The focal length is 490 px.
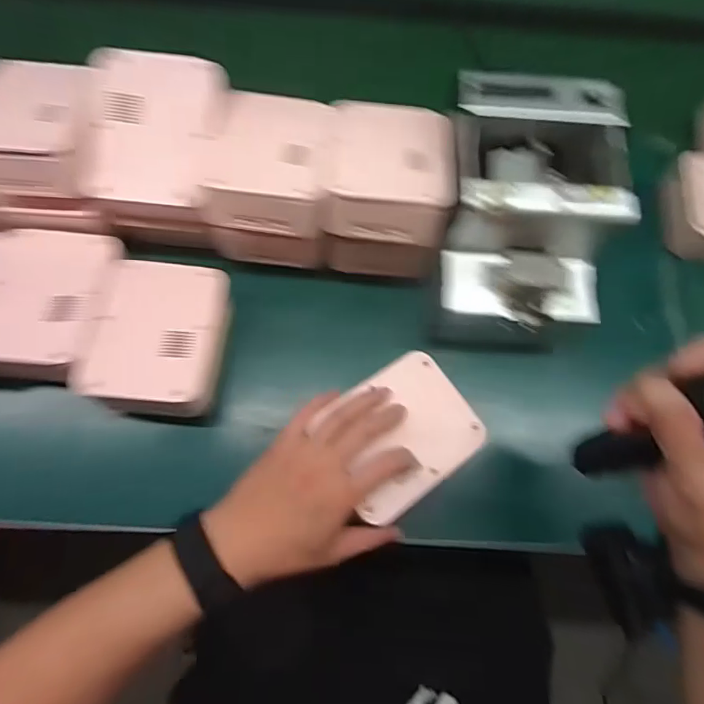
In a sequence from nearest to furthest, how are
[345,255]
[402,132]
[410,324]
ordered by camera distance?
[402,132] → [345,255] → [410,324]

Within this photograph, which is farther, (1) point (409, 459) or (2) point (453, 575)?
(2) point (453, 575)

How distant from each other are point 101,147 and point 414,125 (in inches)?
10.28

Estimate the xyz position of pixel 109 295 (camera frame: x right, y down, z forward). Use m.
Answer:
(-0.208, -0.048, 0.419)

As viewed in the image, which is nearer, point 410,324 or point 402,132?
point 402,132

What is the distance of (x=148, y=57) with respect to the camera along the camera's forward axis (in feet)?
1.313

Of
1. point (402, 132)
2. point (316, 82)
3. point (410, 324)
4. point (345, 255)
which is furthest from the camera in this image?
point (316, 82)

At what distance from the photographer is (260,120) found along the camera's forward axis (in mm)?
414

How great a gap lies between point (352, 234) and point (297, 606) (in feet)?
1.171

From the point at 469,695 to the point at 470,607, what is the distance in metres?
0.070

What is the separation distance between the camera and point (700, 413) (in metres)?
0.248

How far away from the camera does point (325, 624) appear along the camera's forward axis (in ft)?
1.545

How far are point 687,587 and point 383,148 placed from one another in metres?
0.376

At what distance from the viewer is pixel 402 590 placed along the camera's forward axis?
0.484 meters

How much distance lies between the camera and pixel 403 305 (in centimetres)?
49.9

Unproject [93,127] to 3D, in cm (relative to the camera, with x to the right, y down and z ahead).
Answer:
(-21.2, -18.4, 39.9)

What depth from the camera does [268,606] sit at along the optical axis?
0.467 metres

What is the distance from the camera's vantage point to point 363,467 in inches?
13.82

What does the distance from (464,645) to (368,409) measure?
260mm

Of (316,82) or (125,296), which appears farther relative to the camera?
(316,82)

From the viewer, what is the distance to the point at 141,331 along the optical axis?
16.09 inches

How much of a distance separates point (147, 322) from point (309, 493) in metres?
0.202

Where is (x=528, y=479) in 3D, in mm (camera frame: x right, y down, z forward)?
(174, 125, 480)
